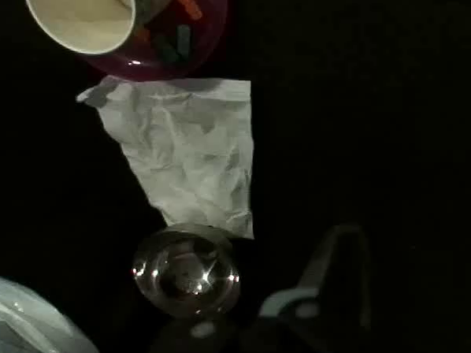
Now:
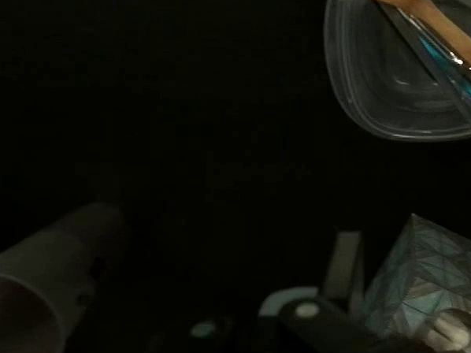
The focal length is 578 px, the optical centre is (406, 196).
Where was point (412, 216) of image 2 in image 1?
out of view
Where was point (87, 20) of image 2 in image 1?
[382, 80]
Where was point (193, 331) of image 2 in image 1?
on the gripper
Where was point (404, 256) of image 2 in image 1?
out of view
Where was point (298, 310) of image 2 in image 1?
on the gripper
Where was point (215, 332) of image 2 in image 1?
on the gripper
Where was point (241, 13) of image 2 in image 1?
out of view
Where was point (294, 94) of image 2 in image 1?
out of view
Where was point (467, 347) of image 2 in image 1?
out of view
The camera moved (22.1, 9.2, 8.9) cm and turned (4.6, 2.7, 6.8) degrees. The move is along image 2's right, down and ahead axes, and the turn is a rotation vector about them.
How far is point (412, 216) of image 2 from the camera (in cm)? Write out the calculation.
Same point in image 1: out of view, so can't triangulate
Estimated depth ≈ 59.9 cm
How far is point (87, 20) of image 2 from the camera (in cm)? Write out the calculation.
Same point in image 1: (382, 80)
Lens distortion: small
Without the rotation = (382, 80) rotated by (-4.6, -2.7, -6.8) degrees = (344, 132)
Parallax in x = 344 - 87 = 257 px
Pixels from centre = 344 - 406 = -62 px
Depth = (focal length * move right - pixels from centre * move ahead) / parallax = (578 * 22.1 - (-62) * 8.9) / 257 = (12773.8 - (-551.8)) / 257 = 13325.6 / 257 = 51.9 cm
